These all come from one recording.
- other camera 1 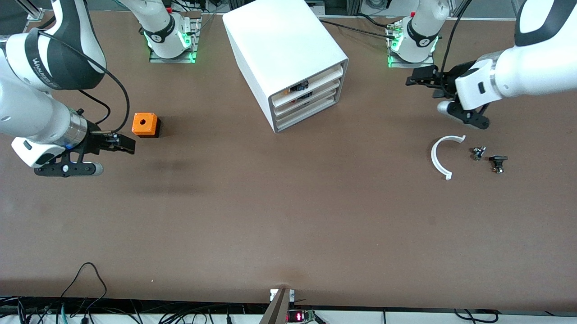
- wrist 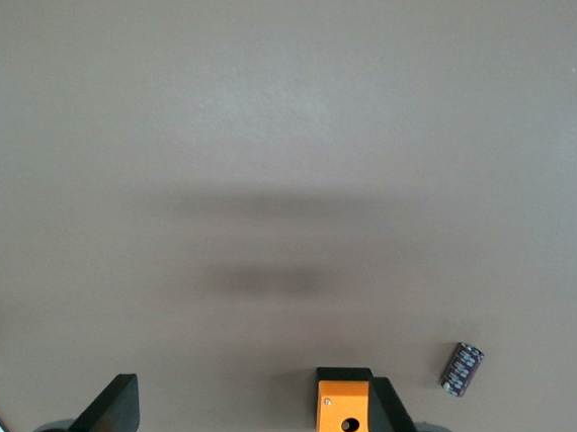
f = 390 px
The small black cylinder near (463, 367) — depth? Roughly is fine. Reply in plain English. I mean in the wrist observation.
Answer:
I'd say 484mm.
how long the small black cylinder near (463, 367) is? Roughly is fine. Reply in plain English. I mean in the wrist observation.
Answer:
I'd say 65mm.
